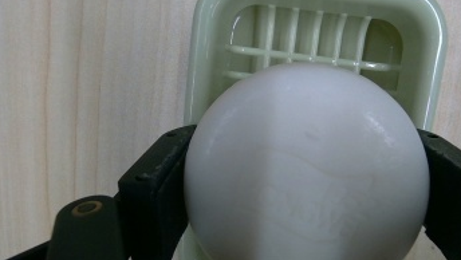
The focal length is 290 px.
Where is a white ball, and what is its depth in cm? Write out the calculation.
Location: (307, 177)
Opposite edges: (185, 174), (428, 174)
Size in pixels = 428 - 185 = 243 px
Actual size ~ 6.1 cm
Distance from the camera = focal length * actual size / size in pixels = 290 * 6.1 / 243 = 7.3 cm
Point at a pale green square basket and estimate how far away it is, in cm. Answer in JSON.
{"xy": [416, 39], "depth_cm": 9.9}
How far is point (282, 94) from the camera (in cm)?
6.8
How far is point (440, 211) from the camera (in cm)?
7.7
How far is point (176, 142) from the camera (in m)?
0.081
